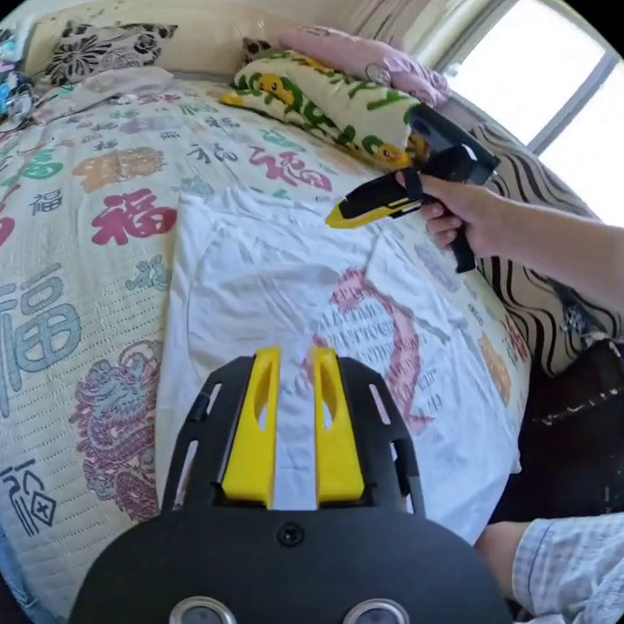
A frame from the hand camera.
Input: I want to know how far the white short sleeve shirt located at [250, 282] is from the point at [438, 302]. [cm]
Output: About 39.1 centimetres
Input: How far apart are the point at [487, 310] and the point at [187, 141] in real space, point to point? [cm]
Output: About 96.0 centimetres
Input: depth check: the white short sleeve shirt located at [250, 282] beyond the point at [274, 191]? Reply YES or NO.
Output: NO
Input: Report the depth difference of the point at [487, 310] with respect to the point at [187, 141]. [cm]
Output: About 23.1 centimetres
